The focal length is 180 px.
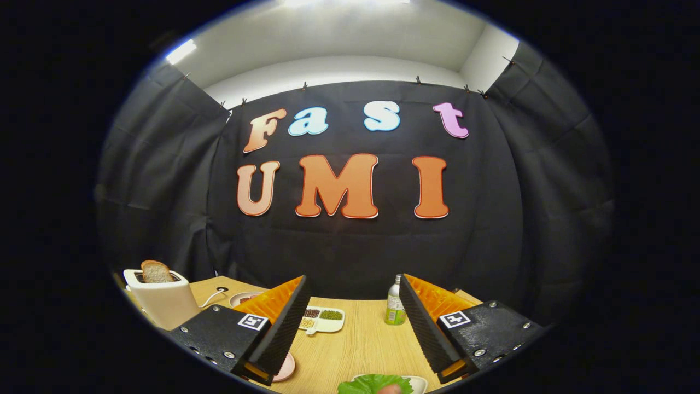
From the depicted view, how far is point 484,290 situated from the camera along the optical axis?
600mm

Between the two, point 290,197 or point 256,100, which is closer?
point 290,197

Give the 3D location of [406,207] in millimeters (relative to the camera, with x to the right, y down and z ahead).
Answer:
(213, 16, 732)

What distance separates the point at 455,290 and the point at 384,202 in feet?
1.872

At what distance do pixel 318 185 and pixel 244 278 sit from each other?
799 millimetres

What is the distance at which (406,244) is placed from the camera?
70.4 cm

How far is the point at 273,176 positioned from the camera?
877 mm

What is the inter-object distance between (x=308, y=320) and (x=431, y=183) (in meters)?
0.758

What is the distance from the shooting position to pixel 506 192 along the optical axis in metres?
0.677

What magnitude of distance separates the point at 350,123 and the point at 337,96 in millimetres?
313

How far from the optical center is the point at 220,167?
3.274ft

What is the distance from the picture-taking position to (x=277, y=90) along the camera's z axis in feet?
3.813

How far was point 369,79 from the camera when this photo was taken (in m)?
1.066

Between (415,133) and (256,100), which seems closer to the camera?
(415,133)

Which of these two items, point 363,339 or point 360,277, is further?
point 360,277

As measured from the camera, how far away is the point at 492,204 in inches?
26.84

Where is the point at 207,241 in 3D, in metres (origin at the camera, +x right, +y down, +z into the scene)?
(-0.992, 0.282, 0.875)

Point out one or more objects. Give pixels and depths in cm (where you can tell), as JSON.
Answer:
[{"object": "white toaster", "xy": [161, 301]}, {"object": "wooden table", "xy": [361, 340]}, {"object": "brown bread slice", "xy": [156, 272]}, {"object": "white divided dish", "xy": [323, 319], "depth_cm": 41.8}, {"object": "small plate", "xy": [243, 297]}, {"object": "small bottle", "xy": [393, 307], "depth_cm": 39.7}]
